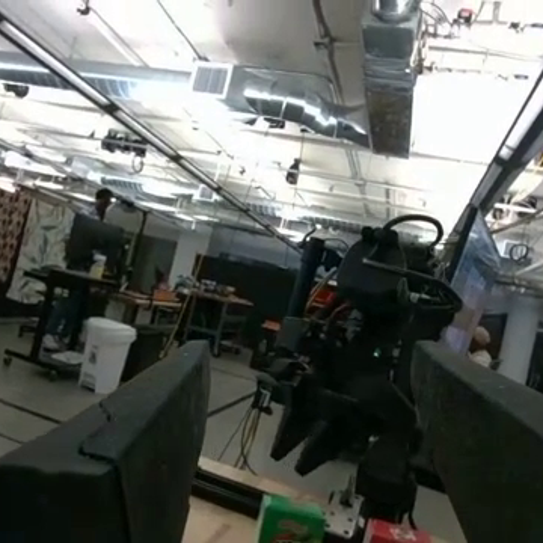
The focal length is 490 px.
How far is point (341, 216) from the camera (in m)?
5.535
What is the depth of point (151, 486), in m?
0.070
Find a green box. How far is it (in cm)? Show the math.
Position in the image: (288, 521)
Endpoints: (258, 518), (323, 518)
Apparent span = 323 - 258 = 65 px
Physical span: about 7.5 cm
Depth = focal length * physical span / apparent span = 490 * 7.5 / 65 = 56.5 cm
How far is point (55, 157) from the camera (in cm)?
545.0
